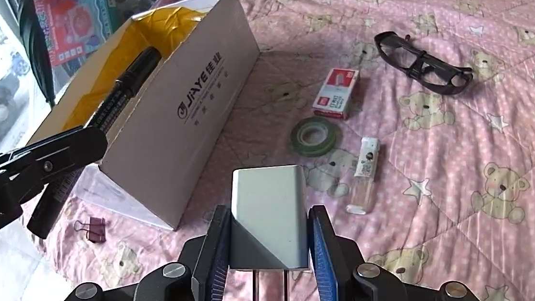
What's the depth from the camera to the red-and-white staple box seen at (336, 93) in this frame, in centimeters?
33.5 centimeters
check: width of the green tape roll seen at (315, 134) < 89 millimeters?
yes
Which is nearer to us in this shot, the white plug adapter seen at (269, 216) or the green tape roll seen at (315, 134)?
the white plug adapter
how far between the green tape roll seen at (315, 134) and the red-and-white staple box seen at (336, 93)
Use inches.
2.3 inches
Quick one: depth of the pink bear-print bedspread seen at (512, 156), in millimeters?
223 millimeters
